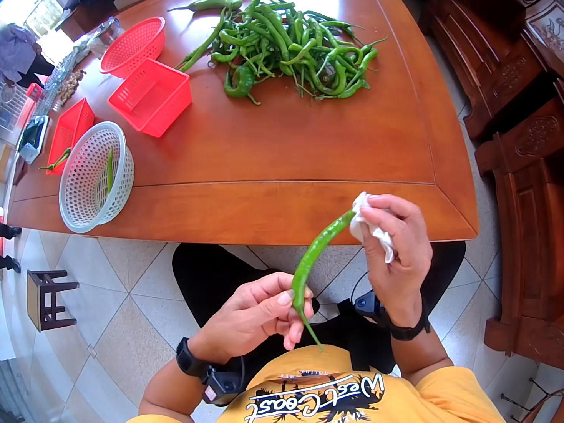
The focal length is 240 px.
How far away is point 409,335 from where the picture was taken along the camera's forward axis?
23.2 cm

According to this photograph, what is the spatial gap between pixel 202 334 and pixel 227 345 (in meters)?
0.029

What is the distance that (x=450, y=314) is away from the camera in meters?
0.760

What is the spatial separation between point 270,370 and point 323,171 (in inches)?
13.41

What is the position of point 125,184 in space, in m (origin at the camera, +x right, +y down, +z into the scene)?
(-0.239, -0.042, 0.303)

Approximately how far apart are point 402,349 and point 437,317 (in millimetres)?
704

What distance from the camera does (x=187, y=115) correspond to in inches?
14.13

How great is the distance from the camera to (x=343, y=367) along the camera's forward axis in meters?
0.324

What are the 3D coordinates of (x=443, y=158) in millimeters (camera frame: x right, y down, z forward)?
(256, -87, 308)

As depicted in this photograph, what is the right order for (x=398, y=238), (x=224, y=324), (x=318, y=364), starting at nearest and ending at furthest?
(x=398, y=238), (x=224, y=324), (x=318, y=364)

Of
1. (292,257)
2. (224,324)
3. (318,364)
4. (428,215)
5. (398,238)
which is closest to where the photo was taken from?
(398,238)

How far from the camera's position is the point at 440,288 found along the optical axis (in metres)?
0.406

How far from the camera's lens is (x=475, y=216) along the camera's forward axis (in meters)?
0.287

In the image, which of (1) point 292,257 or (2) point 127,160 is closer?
(2) point 127,160

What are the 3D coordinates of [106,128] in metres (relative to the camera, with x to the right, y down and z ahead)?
(-0.304, -0.142, 0.308)

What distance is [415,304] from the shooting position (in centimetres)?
22.3

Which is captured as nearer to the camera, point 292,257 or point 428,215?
point 428,215

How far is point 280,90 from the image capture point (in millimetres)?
347

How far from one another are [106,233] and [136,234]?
0.243ft

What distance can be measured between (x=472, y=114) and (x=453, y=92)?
285 mm

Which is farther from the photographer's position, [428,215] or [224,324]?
[428,215]

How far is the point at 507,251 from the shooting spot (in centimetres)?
66.3

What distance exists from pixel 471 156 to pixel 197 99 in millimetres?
1215
